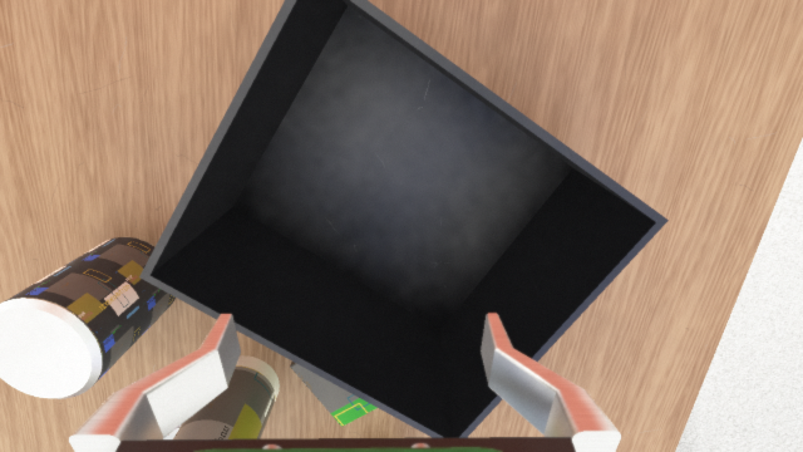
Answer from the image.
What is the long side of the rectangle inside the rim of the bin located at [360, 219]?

7.8 inches.

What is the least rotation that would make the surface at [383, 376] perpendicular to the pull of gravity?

90 deg.

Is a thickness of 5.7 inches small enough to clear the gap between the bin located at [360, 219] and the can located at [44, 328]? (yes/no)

No.

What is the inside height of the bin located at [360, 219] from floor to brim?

4.9 inches.

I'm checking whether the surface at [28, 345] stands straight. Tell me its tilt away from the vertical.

90 deg.

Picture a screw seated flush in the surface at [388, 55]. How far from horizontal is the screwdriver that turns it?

90 deg.

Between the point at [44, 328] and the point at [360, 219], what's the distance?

8.4 inches.

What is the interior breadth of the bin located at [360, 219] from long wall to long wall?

6.7 inches.

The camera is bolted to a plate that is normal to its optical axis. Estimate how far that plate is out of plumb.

70 deg.

